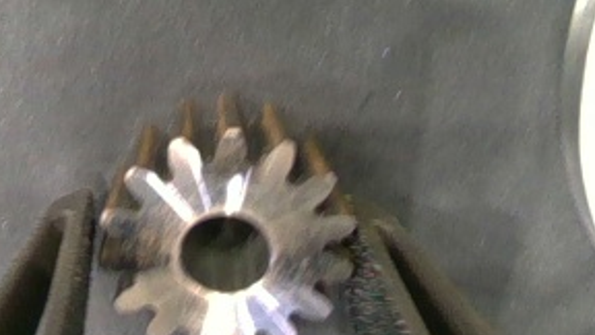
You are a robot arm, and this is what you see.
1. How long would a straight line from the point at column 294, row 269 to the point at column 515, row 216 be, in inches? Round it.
about 2 in
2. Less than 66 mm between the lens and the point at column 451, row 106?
no
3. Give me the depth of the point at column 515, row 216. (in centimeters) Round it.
about 14 cm
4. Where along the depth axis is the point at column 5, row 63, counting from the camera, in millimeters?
about 120 mm
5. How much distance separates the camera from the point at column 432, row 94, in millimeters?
about 133 mm
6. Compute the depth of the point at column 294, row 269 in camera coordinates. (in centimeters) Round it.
about 11 cm
